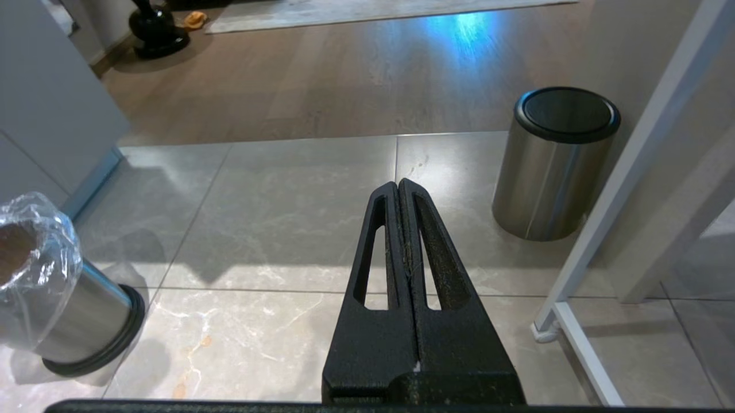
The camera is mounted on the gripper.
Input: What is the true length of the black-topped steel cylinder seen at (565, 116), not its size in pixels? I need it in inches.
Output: 14.1 inches
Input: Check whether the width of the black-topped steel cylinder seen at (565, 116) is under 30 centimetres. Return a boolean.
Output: true
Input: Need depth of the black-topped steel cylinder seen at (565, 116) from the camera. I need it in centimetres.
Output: 76.7 centimetres
